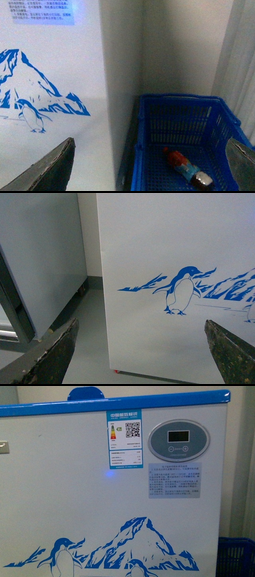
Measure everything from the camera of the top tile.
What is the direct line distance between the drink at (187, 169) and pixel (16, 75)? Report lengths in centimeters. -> approximately 60.4 cm
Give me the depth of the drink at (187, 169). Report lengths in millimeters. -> approximately 651 mm
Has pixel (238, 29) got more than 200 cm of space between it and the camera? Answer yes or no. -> no
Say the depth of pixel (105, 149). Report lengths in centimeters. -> approximately 39.3 cm
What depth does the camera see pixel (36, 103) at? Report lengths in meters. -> approximately 0.349 m
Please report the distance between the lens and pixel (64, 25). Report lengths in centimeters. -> approximately 27.4 cm
